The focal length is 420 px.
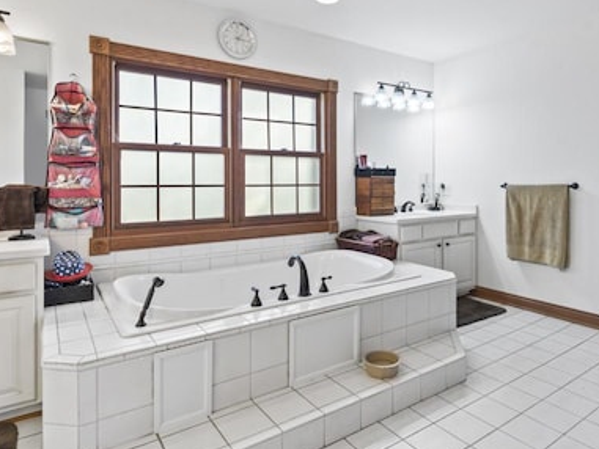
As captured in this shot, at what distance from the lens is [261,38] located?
341cm

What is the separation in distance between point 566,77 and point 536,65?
32 centimetres

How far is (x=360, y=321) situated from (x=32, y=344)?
1738 mm

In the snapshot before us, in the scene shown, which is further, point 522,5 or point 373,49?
point 373,49

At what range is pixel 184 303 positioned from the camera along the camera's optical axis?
3.02 m

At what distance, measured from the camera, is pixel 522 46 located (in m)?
3.57

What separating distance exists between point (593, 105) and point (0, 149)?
13.8 ft

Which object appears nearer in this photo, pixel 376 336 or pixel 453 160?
pixel 376 336

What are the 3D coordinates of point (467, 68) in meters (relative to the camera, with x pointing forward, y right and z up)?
(4.13, 1.79, 1.67)

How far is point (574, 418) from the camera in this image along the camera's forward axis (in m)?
2.11

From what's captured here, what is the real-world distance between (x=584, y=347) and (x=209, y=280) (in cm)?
278

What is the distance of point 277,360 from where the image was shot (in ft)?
7.29

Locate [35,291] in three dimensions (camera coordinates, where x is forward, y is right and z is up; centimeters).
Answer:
(239, -136, -33)

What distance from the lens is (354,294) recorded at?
8.37ft

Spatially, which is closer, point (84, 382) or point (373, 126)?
point (84, 382)

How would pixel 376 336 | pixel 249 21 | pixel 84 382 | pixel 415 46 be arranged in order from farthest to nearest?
1. pixel 415 46
2. pixel 249 21
3. pixel 376 336
4. pixel 84 382

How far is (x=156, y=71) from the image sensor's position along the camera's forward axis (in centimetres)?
315

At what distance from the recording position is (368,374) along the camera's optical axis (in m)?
2.36

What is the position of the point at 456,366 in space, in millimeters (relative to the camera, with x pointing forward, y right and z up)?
(2499, 960, -851)

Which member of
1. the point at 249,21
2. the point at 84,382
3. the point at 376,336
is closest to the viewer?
the point at 84,382

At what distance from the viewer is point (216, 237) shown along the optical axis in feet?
11.0

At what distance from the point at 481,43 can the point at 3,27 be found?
3773mm

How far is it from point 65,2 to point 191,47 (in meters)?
0.80
